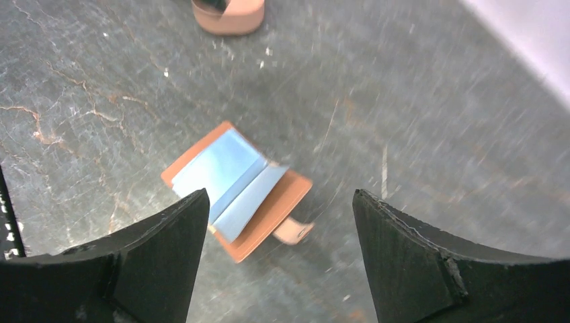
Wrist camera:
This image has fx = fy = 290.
1. For alignment with the brown wallet, what lateral step should the arm take?
11 mm to the left.
